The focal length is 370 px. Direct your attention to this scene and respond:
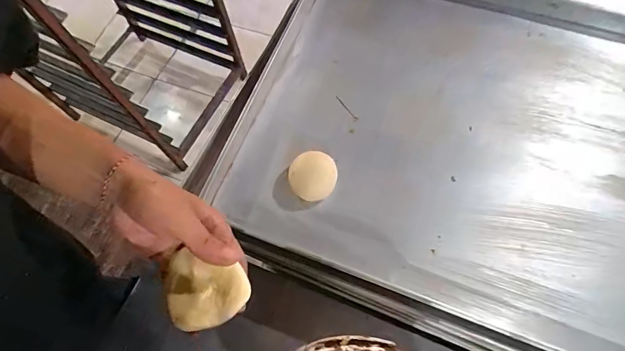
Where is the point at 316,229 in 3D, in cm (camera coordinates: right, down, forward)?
(0.4, 6.2, 42.2)

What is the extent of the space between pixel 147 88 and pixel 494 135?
167.4cm

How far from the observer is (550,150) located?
0.445 meters

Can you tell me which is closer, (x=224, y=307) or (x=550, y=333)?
(x=224, y=307)

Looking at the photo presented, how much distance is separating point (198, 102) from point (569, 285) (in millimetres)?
1564

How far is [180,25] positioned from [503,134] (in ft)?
4.593

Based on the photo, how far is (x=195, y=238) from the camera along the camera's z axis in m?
0.296

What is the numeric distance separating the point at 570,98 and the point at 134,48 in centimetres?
181.7

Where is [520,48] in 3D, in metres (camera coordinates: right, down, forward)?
(0.277, -0.170, 0.490)

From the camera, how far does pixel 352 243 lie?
0.414 meters

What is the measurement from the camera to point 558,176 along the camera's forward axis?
0.434 metres

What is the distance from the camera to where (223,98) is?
1605 millimetres

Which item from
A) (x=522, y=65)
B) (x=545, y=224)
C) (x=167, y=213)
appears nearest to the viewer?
(x=167, y=213)

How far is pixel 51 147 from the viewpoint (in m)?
0.322

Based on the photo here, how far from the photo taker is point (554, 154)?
44.3cm

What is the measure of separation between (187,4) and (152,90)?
1.721 ft

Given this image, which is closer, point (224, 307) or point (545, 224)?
point (224, 307)

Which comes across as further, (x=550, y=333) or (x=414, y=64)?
(x=414, y=64)

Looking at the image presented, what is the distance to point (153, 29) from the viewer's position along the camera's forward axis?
1580mm

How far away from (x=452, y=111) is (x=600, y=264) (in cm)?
23.6

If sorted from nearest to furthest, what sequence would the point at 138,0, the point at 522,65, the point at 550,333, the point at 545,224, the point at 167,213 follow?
the point at 167,213 → the point at 550,333 → the point at 545,224 → the point at 522,65 → the point at 138,0

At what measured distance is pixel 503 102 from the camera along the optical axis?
1.541ft

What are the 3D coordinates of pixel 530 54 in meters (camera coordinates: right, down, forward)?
(0.289, -0.161, 0.488)
